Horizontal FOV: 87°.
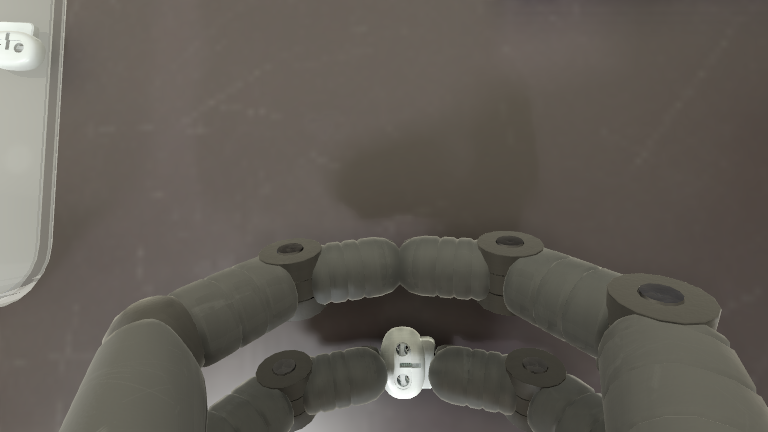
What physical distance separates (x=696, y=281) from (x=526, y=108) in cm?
8.4

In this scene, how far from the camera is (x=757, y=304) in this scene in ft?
0.452

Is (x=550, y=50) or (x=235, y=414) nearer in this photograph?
(x=235, y=414)

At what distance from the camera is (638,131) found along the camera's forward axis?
0.146 metres

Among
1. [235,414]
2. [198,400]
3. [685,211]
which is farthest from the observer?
[685,211]

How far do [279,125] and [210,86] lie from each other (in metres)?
0.032

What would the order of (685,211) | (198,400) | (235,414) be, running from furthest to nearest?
(685,211), (235,414), (198,400)

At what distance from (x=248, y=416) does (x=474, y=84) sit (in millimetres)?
130

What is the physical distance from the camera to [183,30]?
0.161 metres

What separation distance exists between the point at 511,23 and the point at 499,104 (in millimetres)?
32

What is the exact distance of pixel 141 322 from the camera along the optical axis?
0.073 metres

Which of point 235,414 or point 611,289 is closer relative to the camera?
point 611,289

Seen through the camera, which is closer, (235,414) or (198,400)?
(198,400)

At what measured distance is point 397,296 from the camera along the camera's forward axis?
5.74 inches

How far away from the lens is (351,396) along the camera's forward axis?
0.115 metres

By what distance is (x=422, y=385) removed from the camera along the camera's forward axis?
127mm

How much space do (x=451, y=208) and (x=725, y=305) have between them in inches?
3.87

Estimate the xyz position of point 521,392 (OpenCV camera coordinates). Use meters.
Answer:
(0.036, 0.047, 0.108)

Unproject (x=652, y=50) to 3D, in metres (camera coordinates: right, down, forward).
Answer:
(0.098, -0.061, 0.149)

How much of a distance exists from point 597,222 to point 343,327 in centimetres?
9.8

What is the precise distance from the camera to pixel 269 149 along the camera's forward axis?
15.4 centimetres

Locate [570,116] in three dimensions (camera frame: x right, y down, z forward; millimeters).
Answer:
(68, -36, 148)

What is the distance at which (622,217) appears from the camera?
144 millimetres
